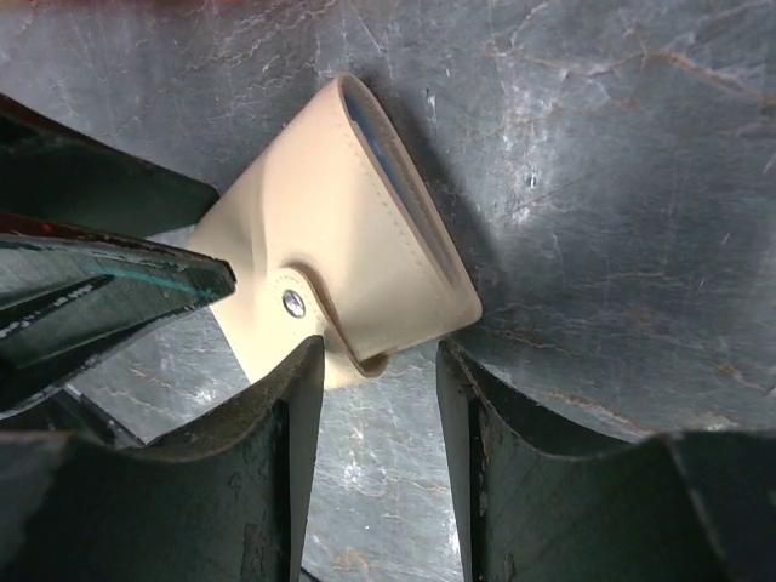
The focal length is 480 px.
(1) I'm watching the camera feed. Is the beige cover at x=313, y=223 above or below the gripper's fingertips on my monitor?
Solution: above
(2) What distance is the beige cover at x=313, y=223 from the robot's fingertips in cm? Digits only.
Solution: 4.4
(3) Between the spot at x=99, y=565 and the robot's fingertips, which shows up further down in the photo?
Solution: the spot at x=99, y=565
